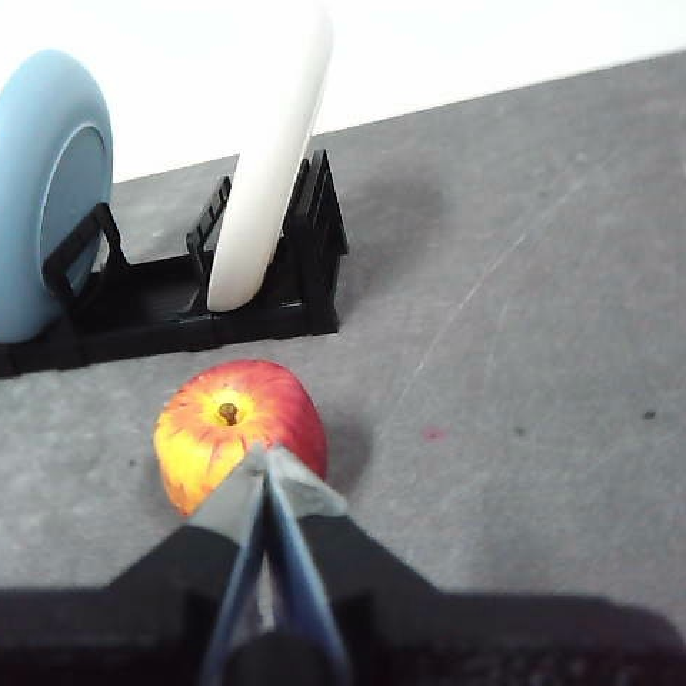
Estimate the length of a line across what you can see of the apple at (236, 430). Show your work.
Real size ≈ 6.6 cm
Edge pixels: (156, 453), (316, 409)
Size in pixels = √((316 - 156)² + (453 - 409)²) = 166 px
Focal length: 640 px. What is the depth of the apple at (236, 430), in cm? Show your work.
Depth = focal length × real size / size in pixels = 640 × 6.6 / 166 = 25.4 cm
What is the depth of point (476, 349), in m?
0.345
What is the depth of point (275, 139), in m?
0.313
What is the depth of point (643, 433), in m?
0.269
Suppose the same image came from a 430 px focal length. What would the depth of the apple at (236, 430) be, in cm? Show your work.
Depth = focal length × real size / size in pixels = 430 × 6.6 / 166 = 17.1 cm
